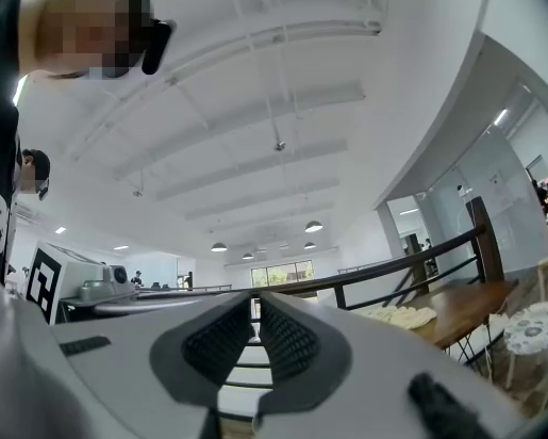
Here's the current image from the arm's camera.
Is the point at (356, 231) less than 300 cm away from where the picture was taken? no
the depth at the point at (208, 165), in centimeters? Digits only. 357.2
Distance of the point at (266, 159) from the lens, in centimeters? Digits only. 376.3
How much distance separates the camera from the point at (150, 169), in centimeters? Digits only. 309.2
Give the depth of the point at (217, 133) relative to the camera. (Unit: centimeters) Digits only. 260.4
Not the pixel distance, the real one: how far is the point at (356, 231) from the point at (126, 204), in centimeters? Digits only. 698.5
